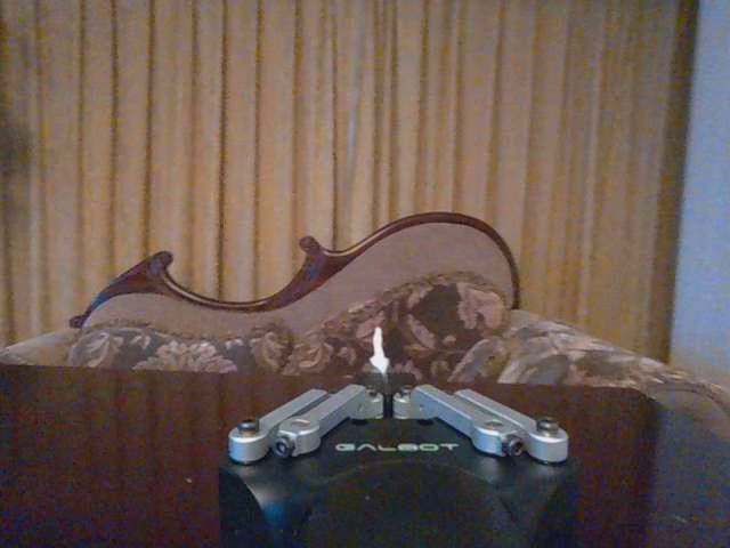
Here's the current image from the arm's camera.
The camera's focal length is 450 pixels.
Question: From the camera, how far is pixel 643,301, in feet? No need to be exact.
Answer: 7 feet.

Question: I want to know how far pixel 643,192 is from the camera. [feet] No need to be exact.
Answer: 7 feet.

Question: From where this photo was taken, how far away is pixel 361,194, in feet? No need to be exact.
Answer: 7 feet.

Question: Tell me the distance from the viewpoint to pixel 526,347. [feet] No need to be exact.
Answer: 3 feet.

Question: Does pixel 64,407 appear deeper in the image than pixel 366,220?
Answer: No.

